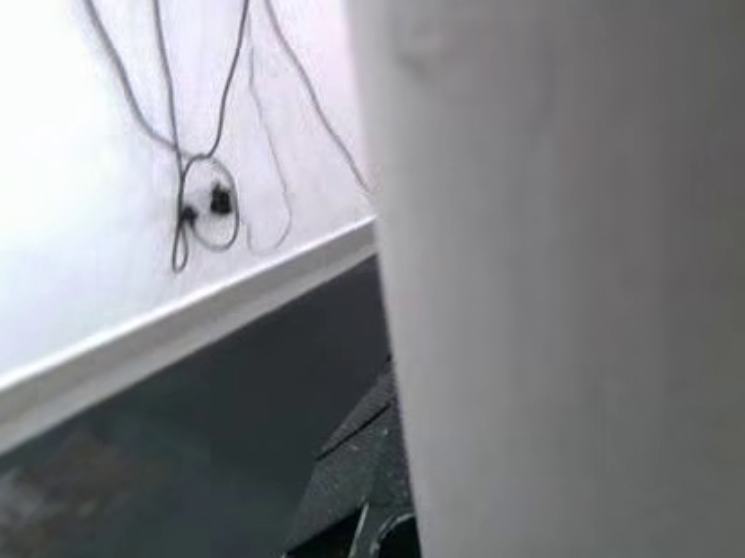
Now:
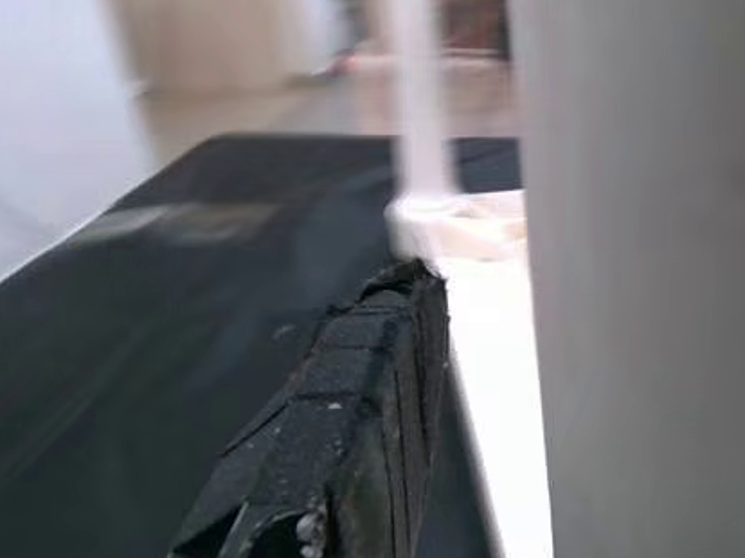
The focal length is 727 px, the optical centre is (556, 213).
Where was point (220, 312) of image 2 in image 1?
hidden
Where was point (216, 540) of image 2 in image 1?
on the gripper
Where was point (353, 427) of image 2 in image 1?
on the gripper
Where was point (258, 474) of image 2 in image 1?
on the gripper
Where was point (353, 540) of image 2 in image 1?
on the gripper
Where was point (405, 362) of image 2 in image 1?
on the gripper
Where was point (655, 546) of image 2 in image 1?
out of view
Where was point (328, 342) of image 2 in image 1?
on the gripper
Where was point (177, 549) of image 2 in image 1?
on the gripper
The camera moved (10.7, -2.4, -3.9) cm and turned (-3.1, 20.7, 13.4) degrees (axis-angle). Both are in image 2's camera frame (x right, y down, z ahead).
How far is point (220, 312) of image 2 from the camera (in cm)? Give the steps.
In image 1: hidden, so can't triangulate
Depth ≈ 48.1 cm
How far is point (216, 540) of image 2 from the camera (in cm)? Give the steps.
In image 1: it moves with the camera, so can't triangulate
Depth ≈ 6.0 cm
